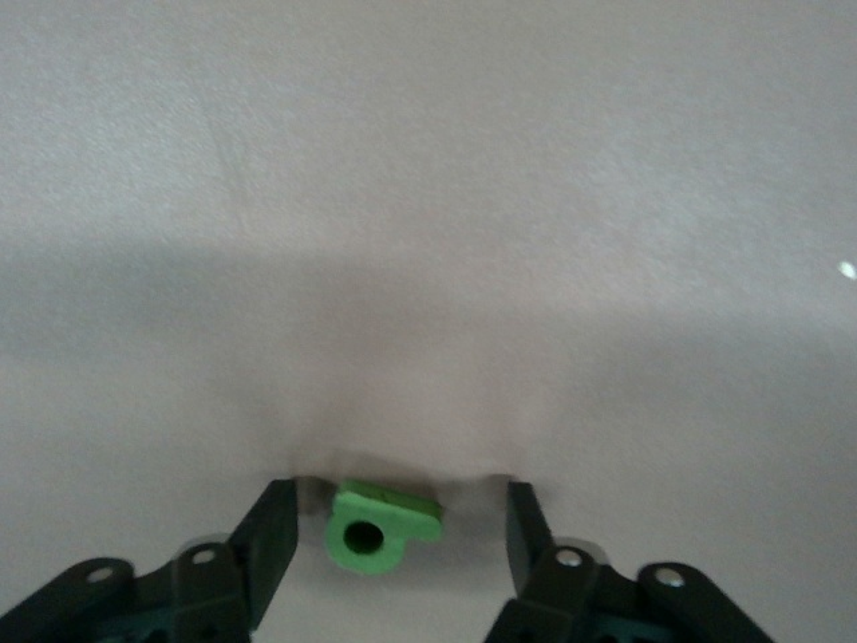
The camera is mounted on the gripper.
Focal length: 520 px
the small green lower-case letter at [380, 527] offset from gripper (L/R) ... Left 0.5 centimeters
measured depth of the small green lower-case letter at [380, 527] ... 14.9 centimeters
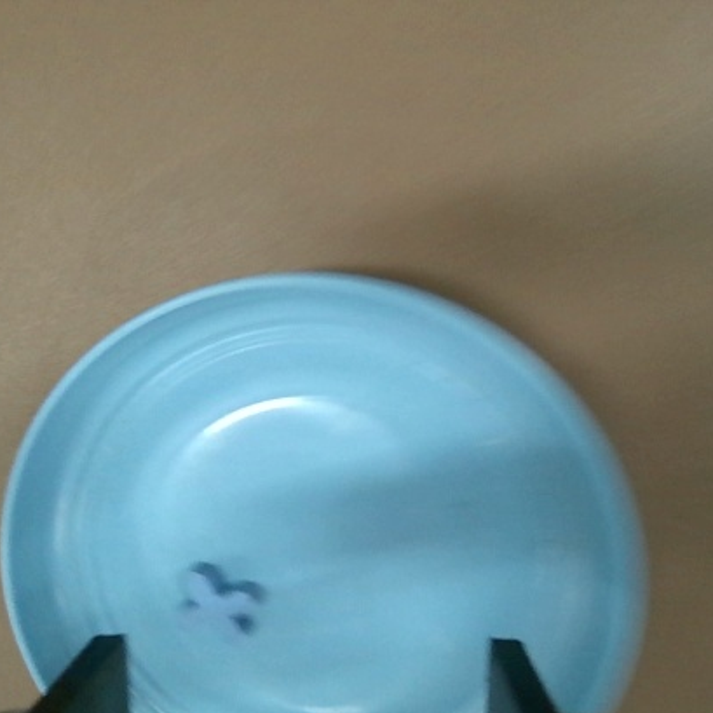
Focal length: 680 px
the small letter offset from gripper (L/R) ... Left 3.4 centimeters
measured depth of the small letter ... 23.0 centimeters
